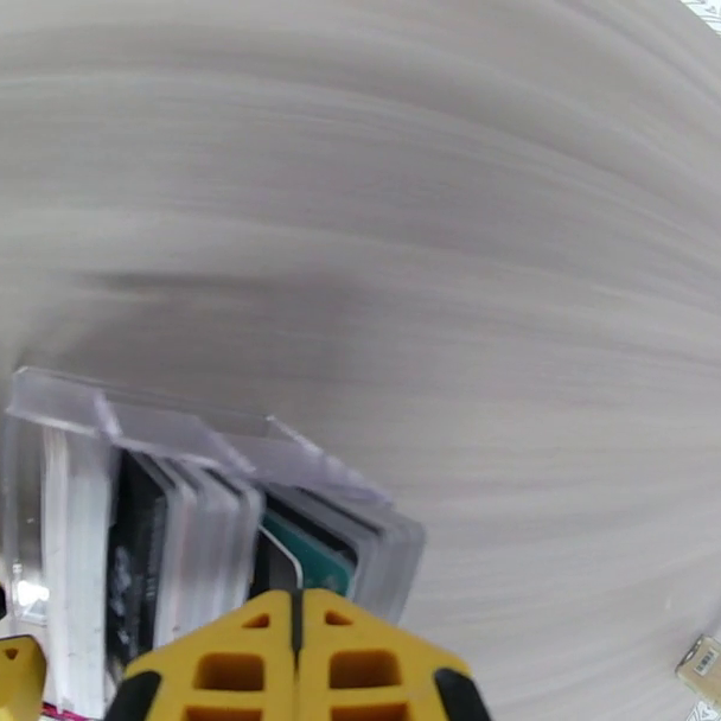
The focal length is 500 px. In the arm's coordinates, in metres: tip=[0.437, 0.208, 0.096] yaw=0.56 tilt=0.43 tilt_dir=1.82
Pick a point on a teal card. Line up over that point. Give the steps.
Teal card: pixel (313, 555)
Spot straight below the gripper: (277, 492)
Offset right in the picture ~ 0.001 m
Offset up in the picture ~ 0.010 m (measured in the arm's xy plane; from this camera angle, the point appears below the landing spot)
Picture right, in the arm's axes = (cos(yaw), sin(yaw)) = (cos(0.56), sin(0.56)) = (0.847, 0.531)
Picture up, in the arm's axes = (-sin(yaw), cos(yaw)) = (-0.531, 0.847)
Move = offset right * picture right + offset up * picture up = 0.001 * (0.847, 0.531) + 0.010 * (-0.531, 0.847) = (-0.004, 0.009) m
Goal = tip + move = (0.437, 0.208) + (-0.004, 0.009) = (0.433, 0.217) m
Length of the move = sqrt((-0.004)**2 + 0.009**2) = 0.010 m
Already lined up (within 0.02 m)? 0.010 < 0.02, so yes
